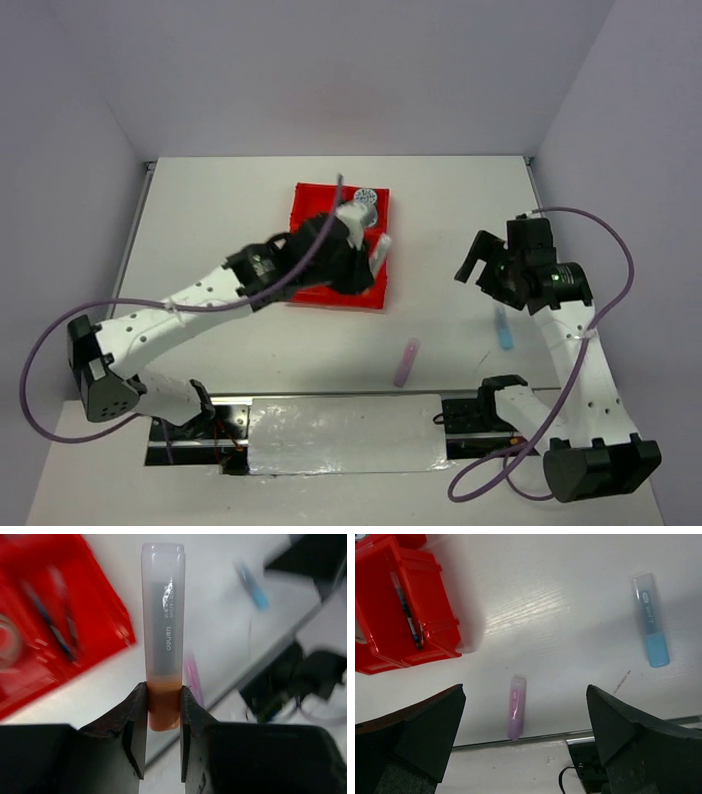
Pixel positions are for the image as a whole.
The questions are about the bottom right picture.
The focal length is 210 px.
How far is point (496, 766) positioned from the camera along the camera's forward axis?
0.434 meters

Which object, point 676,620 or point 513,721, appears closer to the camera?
point 676,620

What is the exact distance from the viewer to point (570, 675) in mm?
330

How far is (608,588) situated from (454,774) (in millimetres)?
495

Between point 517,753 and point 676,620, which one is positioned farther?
point 517,753

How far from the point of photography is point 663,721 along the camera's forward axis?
0.083 m

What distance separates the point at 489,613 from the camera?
13.48 inches

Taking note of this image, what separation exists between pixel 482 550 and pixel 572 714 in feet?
0.959

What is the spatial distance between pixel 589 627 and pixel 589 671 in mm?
64

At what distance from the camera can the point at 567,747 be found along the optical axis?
0.365 metres

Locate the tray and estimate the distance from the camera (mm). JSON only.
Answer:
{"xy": [440, 635], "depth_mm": 317}

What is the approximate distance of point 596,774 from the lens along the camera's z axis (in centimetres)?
35.9

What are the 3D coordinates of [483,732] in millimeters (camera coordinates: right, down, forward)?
(-99, 141, 424)

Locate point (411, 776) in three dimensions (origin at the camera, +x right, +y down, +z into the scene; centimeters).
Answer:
(-5.0, 4.7, 8.6)

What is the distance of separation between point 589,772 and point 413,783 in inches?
13.42

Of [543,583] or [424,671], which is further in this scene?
[424,671]

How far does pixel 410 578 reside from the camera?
0.286 m

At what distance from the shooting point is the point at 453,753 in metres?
0.463
